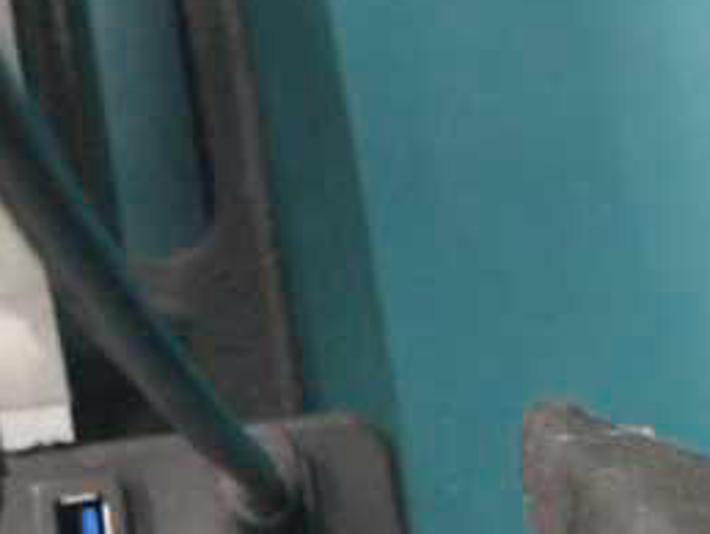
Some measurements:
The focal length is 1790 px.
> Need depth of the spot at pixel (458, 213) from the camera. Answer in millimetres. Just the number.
265
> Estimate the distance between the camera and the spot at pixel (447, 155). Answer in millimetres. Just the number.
267
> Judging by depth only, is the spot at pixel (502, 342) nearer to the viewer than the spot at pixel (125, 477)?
No
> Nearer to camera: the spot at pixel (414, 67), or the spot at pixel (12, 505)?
spot at pixel (12, 505)
